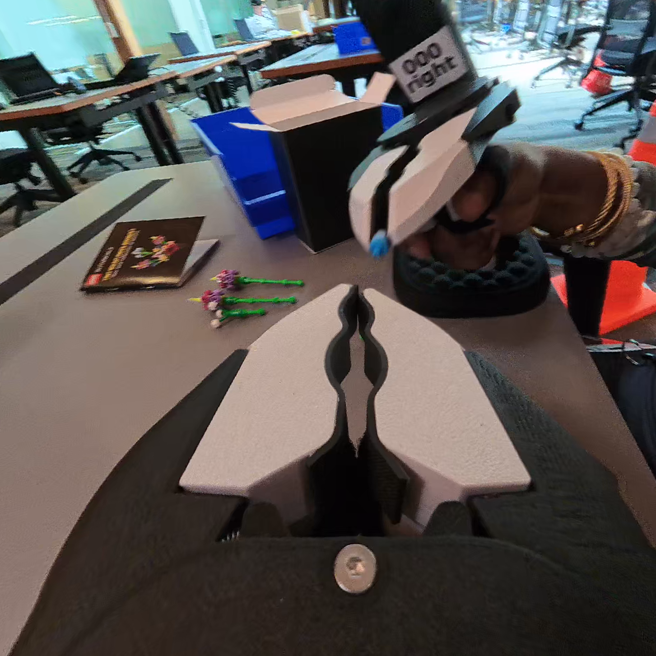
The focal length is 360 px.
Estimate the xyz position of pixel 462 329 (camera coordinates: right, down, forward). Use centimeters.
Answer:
(10.2, 0.1, 26.1)

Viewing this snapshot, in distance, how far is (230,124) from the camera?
59.7 cm

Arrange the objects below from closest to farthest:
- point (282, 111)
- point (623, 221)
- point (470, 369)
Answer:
point (470, 369) < point (623, 221) < point (282, 111)

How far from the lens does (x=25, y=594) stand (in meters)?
0.190

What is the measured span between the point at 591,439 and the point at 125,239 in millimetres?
484

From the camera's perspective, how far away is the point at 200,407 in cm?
8.2

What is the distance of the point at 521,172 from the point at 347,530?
22.3 cm

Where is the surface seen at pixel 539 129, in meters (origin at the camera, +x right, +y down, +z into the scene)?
(1.643, -1.527, 2.621)

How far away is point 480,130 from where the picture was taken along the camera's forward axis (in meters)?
0.156

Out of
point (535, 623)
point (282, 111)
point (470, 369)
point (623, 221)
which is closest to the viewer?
point (535, 623)

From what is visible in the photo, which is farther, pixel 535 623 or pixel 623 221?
pixel 623 221

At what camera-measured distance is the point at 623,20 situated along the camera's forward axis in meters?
2.169

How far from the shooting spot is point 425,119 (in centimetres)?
19.7

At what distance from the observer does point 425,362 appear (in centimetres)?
8.9

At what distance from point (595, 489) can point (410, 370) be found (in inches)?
1.65

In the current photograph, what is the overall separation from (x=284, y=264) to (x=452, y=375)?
1.051ft

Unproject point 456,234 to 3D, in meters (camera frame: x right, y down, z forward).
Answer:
(0.076, -0.055, 0.205)

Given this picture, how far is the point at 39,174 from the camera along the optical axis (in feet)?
12.642

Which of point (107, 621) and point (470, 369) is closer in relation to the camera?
point (107, 621)

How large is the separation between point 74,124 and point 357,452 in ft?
8.900

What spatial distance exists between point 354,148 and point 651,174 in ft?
0.795

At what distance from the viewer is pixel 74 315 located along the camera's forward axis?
38.7 centimetres

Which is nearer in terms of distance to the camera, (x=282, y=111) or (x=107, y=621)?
(x=107, y=621)
